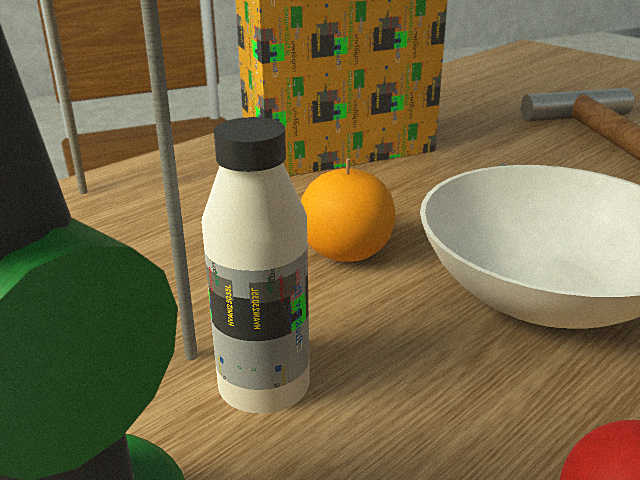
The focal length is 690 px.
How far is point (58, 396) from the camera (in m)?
0.181
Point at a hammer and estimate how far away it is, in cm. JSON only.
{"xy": [590, 113], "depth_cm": 66.3}
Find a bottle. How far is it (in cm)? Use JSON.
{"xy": [257, 269], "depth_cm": 29.7}
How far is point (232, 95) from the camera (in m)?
3.598
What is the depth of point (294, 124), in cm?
56.3
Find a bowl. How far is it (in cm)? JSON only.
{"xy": [541, 242], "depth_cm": 46.8}
